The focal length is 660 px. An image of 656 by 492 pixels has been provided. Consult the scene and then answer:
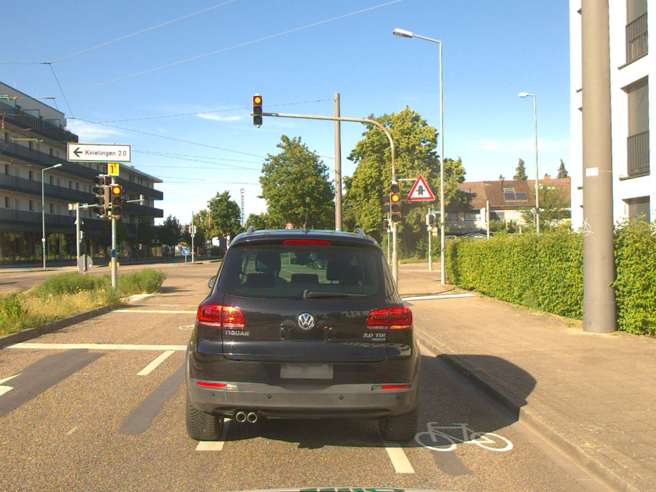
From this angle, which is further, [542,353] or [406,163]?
[406,163]

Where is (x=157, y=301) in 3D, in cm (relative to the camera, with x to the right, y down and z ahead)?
(-478, 148, 1849)

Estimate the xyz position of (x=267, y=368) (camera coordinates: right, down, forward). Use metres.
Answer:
(-0.42, 0.82, 4.66)

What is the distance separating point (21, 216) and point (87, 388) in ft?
208

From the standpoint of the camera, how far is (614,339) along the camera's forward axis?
32.7 feet

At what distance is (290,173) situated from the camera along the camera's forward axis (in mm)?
67319

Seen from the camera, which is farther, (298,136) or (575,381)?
(298,136)

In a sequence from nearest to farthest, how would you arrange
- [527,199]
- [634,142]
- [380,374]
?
[380,374]
[634,142]
[527,199]

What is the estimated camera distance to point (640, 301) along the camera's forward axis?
10.7 meters

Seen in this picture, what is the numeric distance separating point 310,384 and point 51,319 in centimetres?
853

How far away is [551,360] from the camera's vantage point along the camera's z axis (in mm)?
8407

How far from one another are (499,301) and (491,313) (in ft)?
9.93

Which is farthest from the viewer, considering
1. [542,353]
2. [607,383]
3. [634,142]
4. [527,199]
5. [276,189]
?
[527,199]

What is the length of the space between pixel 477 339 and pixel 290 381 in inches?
253

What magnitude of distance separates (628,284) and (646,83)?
27.2ft

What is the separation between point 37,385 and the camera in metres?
7.18

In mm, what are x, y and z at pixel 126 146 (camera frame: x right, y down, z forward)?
(-5897, -2789, 19273)

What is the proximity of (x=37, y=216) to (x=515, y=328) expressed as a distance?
65650 millimetres

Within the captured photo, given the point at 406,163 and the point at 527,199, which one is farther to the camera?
the point at 527,199

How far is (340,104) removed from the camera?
51856mm

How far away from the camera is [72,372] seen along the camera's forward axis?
793cm

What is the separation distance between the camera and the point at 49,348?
32.1 feet

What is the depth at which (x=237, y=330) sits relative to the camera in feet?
15.3
